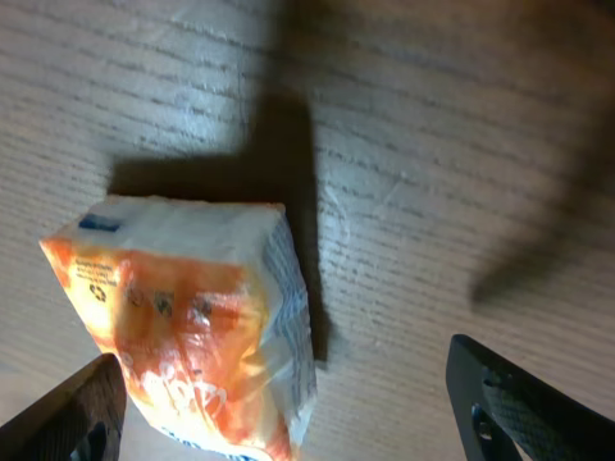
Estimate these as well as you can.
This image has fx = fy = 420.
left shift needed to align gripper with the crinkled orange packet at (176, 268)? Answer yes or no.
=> Yes.
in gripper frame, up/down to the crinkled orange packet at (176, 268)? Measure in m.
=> Up by 0.030m.
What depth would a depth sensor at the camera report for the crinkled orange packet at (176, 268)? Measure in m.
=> 0.082m.
